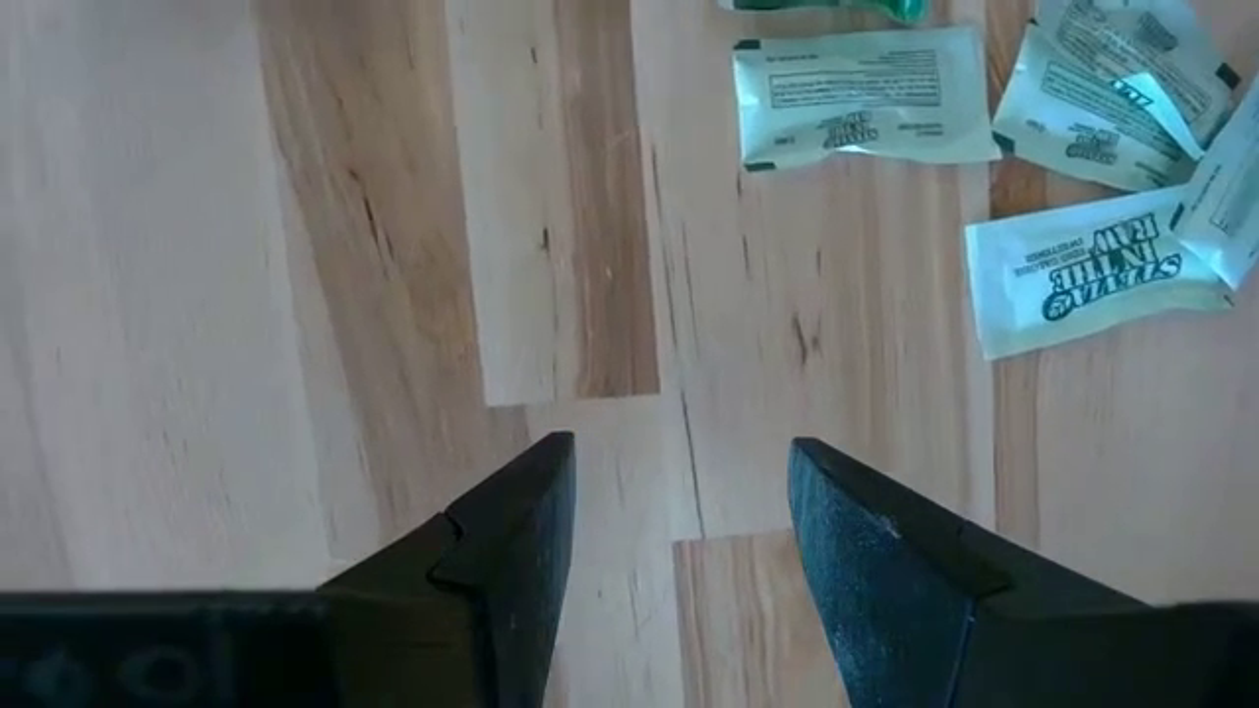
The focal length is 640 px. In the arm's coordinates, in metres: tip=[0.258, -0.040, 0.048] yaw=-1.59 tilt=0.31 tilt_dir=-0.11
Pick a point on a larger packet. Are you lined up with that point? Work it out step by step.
Larger packet: pixel (1069, 124)
Going straight down, the gripper lands at: (668, 425)
Offset right in the picture ~ 0.102 m
Offset up in the picture ~ 0.077 m
Picture right, in the arm's axes = (cos(yaw), sin(yaw)) = (cos(-1.59), sin(-1.59)) = (-0.019, -1.000)
Picture up, in the arm's axes = (-sin(yaw), cos(yaw)) = (1.000, -0.019)
Move = offset right * picture right + offset up * picture up = 0.102 * (-0.019, -1.000) + 0.077 * (1.000, -0.019) = (0.075, -0.103) m
Target = tip + move = (0.258, -0.040) + (0.075, -0.103) = (0.333, -0.143) m
Distance to move = sqrt(0.075**2 + (-0.103)**2) = 0.127 m
Lined up (within 0.02 m)? 0.127 >= 0.02, so no
